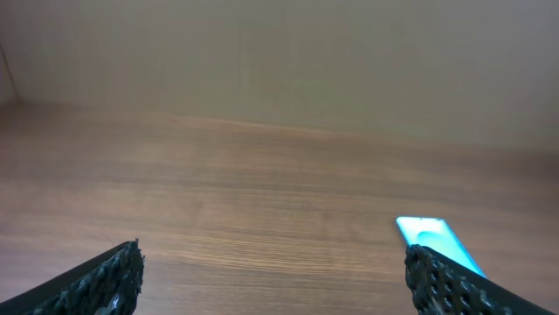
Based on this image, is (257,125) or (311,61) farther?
(257,125)

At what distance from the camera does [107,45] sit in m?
0.558

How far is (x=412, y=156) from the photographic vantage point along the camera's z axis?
578mm

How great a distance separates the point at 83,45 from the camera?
1.835 feet

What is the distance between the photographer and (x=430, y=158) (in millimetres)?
575

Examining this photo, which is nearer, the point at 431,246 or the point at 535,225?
the point at 431,246

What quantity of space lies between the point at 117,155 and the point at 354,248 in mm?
396

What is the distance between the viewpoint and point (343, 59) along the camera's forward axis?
0.566 metres

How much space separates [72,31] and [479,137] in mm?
895

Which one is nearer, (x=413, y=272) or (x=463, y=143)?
(x=413, y=272)

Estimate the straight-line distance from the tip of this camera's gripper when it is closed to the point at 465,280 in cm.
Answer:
5.4

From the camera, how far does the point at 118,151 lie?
473mm

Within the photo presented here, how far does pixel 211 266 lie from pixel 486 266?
1.066ft

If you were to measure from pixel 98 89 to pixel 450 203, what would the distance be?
2.346ft

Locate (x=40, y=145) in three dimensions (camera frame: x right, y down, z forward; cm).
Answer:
(-39.8, -2.1, 46.5)

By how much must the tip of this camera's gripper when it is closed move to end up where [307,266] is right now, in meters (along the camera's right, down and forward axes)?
(0.031, 0.085, 0.216)

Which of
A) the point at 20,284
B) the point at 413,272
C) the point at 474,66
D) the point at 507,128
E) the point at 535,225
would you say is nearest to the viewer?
the point at 413,272

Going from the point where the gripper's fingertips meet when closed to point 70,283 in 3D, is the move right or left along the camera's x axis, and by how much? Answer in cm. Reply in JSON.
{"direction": "left", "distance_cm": 4.8}

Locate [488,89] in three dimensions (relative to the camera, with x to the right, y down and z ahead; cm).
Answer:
(44.1, -14.5, 59.2)

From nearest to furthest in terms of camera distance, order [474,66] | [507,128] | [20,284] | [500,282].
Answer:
1. [20,284]
2. [500,282]
3. [474,66]
4. [507,128]

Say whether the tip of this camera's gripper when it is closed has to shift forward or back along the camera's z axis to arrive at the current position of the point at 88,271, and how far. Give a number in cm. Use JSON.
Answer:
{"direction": "back", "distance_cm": 2.5}

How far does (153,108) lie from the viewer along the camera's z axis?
62.4 centimetres

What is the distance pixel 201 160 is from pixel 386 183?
0.314 meters

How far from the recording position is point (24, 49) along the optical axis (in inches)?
22.28

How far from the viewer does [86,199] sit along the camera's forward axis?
365 mm

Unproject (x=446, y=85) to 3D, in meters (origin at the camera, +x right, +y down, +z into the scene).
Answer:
(0.349, -0.153, 0.589)

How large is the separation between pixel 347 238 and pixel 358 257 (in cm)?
3.0
